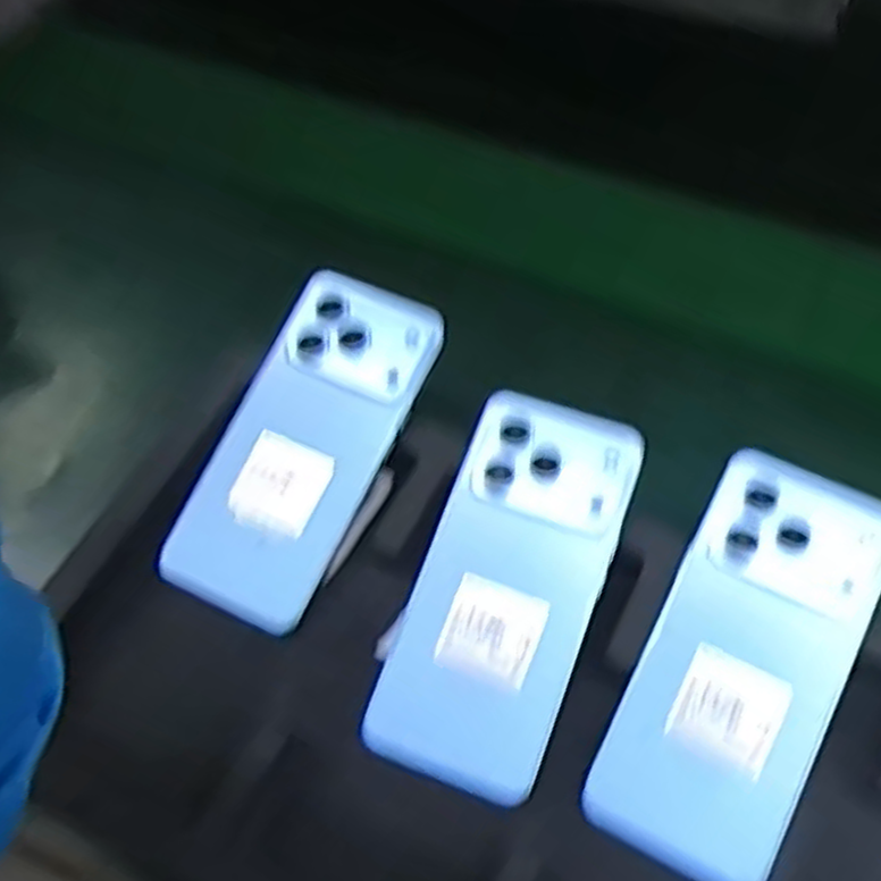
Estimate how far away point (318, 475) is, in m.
0.40
